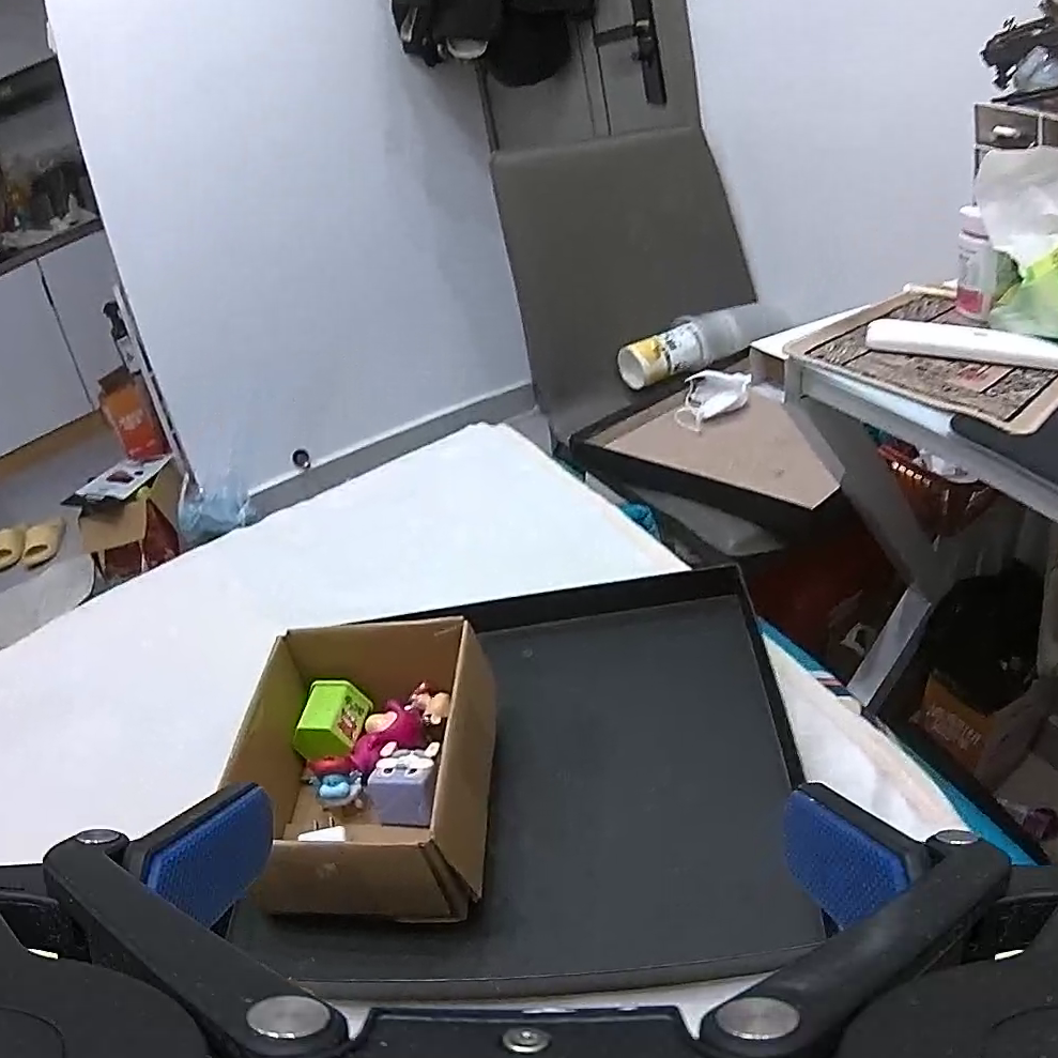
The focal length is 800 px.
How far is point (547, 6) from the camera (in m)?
1.147
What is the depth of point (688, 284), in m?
1.125
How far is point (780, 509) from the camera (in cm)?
75.9
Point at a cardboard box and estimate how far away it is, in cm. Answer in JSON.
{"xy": [386, 872], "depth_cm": 44.4}
